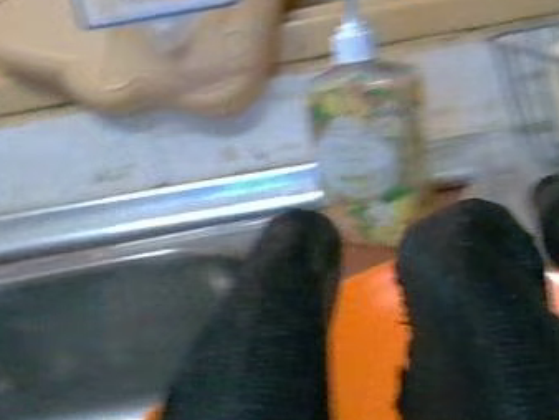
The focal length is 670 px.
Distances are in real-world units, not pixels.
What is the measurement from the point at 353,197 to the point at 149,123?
21.4 cm

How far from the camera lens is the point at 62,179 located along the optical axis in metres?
0.597

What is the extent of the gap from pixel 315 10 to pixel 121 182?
0.741 feet

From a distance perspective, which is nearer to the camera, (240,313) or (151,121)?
(240,313)

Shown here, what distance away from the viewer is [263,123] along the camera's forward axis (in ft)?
1.848

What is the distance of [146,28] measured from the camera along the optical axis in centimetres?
52.2

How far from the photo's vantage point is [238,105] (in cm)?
54.8

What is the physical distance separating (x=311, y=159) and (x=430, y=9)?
0.159 meters

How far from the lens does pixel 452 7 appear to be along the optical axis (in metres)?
0.526

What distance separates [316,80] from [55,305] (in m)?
0.272

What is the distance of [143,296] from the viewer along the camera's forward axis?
1.711 feet

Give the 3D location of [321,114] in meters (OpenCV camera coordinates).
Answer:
(0.028, -0.064, 0.442)

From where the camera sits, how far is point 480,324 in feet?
0.235

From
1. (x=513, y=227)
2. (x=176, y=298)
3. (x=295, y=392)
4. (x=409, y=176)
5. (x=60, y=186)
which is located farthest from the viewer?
(x=60, y=186)

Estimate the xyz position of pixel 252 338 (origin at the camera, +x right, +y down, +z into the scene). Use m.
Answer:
(-0.003, 0.013, 0.068)

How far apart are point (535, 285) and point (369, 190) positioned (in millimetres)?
363

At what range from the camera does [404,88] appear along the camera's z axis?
42.1 cm

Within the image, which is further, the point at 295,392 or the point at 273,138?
the point at 273,138

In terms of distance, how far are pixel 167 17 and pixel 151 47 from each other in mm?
43

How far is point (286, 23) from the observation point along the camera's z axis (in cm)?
54.3

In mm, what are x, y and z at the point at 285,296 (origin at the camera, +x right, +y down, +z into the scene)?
(1, 9, 74)

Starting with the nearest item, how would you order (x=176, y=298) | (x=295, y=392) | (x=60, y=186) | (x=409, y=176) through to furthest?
1. (x=295, y=392)
2. (x=409, y=176)
3. (x=176, y=298)
4. (x=60, y=186)

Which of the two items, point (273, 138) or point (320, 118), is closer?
point (320, 118)
